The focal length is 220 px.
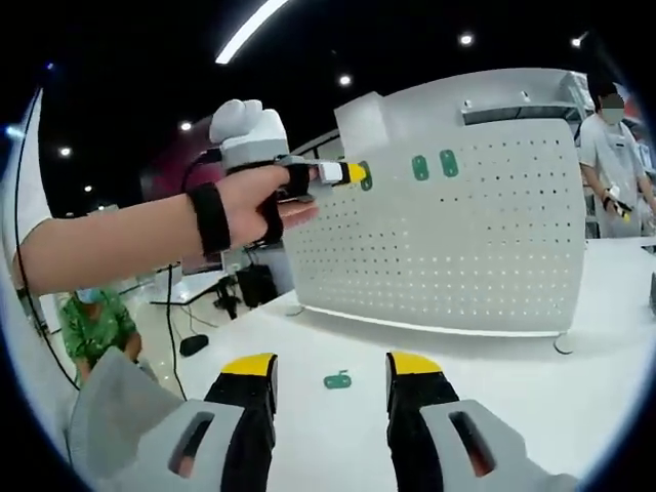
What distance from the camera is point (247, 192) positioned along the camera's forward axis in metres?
0.170

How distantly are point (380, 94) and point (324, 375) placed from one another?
3.301 meters

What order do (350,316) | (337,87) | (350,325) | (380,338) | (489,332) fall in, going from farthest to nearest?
(337,87), (350,316), (350,325), (380,338), (489,332)

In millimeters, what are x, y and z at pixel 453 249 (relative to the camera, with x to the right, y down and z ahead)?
(209, -7, 329)

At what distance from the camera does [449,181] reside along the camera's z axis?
0.302m

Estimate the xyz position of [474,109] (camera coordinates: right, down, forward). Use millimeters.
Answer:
(1361, -1381, 1379)

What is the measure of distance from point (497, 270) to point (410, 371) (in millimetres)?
316

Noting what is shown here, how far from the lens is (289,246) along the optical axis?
614 millimetres

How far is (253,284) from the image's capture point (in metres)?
2.649

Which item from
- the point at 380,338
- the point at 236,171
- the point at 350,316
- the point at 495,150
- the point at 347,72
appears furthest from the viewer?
the point at 347,72

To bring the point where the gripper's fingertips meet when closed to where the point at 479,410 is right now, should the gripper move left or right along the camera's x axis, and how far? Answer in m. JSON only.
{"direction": "right", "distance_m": 0.036}

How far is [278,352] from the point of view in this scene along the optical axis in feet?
1.432

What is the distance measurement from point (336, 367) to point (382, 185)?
0.348 m

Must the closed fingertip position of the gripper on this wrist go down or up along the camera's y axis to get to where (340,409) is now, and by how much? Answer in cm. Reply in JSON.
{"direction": "down", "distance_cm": 16.9}

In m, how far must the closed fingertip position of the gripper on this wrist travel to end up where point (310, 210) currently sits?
0.168

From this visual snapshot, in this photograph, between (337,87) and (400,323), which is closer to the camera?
(400,323)

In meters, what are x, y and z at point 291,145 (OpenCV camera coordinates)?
(-0.856, -2.345, 4.202)

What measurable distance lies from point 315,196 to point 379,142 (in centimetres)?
265.6

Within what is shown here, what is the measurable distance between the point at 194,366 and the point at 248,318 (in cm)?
26.8

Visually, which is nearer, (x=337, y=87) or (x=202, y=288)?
(x=202, y=288)

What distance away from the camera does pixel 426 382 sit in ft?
0.230

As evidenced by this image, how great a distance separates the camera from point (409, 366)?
0.085 metres

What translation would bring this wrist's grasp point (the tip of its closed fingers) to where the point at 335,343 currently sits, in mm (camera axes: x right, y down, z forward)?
(-2, 137, 306)

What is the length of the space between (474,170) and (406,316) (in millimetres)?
314

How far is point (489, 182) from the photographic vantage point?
0.258 meters

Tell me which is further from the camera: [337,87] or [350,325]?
[337,87]

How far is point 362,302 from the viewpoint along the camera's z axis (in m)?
0.496
